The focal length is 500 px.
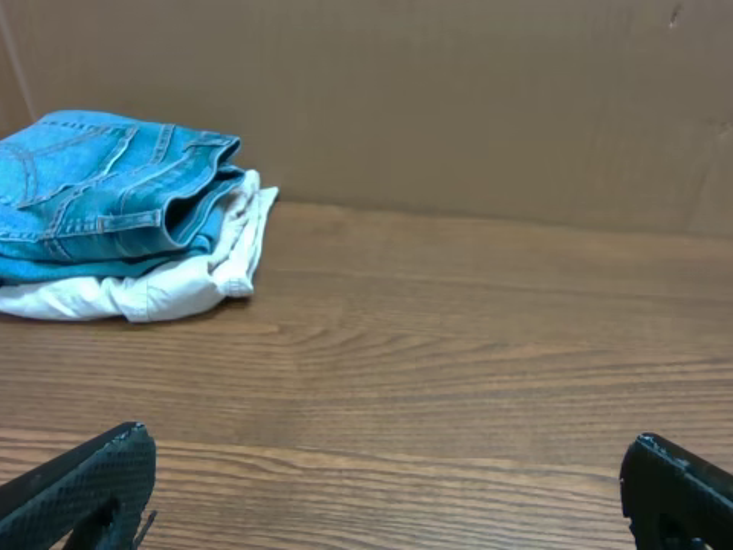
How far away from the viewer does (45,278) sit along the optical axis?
384 millimetres

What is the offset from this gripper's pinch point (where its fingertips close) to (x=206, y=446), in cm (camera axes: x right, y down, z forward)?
(-9.9, 6.8, 20.3)

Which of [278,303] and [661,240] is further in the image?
[661,240]

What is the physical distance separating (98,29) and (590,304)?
1.928 ft

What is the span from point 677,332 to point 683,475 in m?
0.416

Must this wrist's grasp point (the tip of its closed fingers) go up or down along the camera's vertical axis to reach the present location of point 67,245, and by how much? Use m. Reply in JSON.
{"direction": "up", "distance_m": 0.056}

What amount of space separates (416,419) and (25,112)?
1.967ft

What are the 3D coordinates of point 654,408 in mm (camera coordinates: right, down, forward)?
(205, 95, 340)

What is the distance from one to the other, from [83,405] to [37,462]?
1.71 inches

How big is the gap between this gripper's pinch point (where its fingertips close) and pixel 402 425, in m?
0.233

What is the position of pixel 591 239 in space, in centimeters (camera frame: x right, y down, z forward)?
(27.1, -4.3, 58.1)

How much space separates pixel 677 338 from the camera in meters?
0.414

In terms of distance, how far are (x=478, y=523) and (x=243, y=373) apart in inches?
7.28

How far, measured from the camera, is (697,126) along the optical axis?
0.538 meters

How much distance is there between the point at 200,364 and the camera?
1.184 ft

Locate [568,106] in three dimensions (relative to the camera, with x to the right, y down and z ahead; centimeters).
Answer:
(22.6, -18.8, 54.0)

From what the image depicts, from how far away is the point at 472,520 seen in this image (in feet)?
0.862

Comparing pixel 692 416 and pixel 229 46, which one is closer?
pixel 692 416

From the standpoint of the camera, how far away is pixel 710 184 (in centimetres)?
57.2

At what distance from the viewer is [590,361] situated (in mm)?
384

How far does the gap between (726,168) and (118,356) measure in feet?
2.169

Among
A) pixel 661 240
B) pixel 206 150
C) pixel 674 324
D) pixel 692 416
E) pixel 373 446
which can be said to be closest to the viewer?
pixel 373 446

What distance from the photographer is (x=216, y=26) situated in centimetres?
53.3

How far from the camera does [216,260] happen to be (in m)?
0.408

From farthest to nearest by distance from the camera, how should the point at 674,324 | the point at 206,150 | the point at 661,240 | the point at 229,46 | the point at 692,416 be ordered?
1. the point at 661,240
2. the point at 229,46
3. the point at 206,150
4. the point at 674,324
5. the point at 692,416

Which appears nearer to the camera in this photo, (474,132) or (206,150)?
(206,150)

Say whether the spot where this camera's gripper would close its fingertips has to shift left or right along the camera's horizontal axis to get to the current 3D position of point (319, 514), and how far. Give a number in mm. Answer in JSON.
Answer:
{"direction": "left", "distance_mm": 29}
